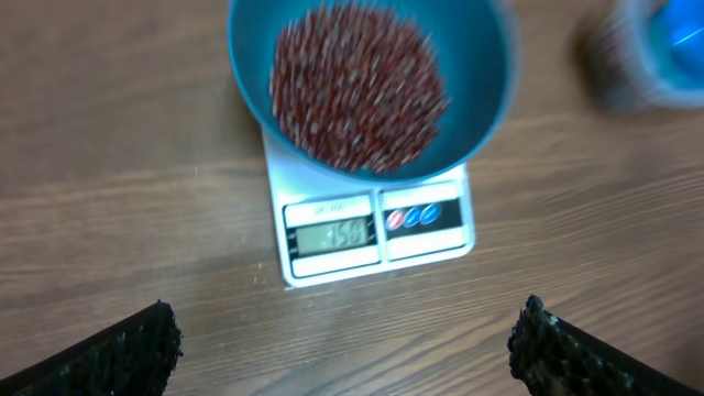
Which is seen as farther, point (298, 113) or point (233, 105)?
point (233, 105)

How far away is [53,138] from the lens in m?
0.257

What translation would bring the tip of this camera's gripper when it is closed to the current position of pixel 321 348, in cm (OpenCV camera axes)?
(-2.3, 8.0, 17.8)

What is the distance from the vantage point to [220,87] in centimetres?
28.5

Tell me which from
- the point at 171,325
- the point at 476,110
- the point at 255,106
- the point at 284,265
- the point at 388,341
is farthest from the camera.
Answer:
the point at 388,341

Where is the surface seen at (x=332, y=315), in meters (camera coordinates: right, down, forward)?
(-0.016, 0.090, 0.278)

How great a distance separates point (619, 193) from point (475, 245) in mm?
164

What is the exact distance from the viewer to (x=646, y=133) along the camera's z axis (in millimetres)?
359

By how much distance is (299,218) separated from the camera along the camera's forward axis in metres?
0.264

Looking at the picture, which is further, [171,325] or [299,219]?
[299,219]

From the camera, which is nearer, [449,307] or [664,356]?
[449,307]

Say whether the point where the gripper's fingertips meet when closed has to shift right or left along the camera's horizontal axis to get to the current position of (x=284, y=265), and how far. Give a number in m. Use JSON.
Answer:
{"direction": "left", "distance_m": 0.049}

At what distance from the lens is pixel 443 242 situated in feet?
0.939

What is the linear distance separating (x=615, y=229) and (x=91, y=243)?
445 mm

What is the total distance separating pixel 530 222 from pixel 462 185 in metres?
0.084

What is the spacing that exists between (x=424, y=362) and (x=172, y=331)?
0.240m

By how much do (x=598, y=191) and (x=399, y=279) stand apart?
0.215m

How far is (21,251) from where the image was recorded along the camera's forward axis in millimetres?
244

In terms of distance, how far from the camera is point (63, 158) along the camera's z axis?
10.10 inches

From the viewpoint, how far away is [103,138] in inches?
10.37

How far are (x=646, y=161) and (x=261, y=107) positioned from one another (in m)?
0.377

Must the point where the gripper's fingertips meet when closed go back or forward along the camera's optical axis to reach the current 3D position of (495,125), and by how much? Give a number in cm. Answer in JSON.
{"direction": "forward", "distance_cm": 11.3}

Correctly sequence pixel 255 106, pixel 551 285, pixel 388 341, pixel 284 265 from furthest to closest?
pixel 551 285 > pixel 388 341 > pixel 284 265 > pixel 255 106

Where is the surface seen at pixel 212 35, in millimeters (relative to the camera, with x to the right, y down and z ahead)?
(-114, -134, 290)

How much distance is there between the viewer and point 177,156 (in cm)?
27.1

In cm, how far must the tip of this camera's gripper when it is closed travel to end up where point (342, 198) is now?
17.9

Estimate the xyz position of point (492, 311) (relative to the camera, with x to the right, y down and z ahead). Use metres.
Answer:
(0.119, 0.096, 0.303)
